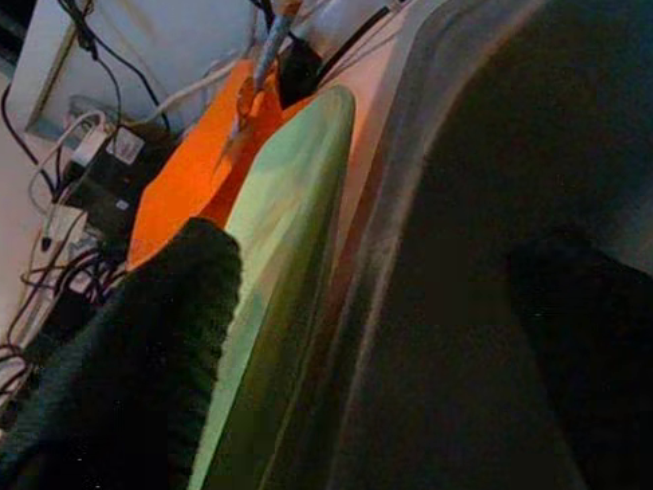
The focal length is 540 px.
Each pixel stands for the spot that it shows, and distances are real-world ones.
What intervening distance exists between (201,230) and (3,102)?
2.689 feet

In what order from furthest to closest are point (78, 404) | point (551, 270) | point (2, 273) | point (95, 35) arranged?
point (2, 273), point (95, 35), point (551, 270), point (78, 404)

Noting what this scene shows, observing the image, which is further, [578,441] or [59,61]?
[59,61]

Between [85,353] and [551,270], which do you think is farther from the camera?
[551,270]

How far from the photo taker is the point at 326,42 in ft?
1.436

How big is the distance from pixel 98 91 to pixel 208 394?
65.9cm

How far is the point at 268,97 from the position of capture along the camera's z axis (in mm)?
328

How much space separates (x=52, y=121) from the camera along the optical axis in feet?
2.509

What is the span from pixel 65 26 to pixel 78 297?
27.4 cm

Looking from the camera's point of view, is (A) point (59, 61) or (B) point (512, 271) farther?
(A) point (59, 61)

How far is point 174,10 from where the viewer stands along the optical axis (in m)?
0.468

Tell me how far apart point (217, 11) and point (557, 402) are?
45.4 centimetres

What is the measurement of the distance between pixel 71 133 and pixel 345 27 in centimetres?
47.5

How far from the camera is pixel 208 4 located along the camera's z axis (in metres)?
0.450

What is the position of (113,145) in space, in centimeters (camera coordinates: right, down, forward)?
(-25.0, -11.7, 63.8)

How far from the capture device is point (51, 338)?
0.537m

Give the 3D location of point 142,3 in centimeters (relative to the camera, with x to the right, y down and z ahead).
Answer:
(-16.3, -21.4, 47.3)

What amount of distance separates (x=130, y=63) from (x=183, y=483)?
57.1cm

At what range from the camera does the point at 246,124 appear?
324mm

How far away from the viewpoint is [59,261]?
2.523 feet

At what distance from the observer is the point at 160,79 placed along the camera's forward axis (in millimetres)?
575

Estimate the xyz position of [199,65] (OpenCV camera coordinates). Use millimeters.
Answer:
(-126, -177, 528)

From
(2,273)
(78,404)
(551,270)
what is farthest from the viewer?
(2,273)
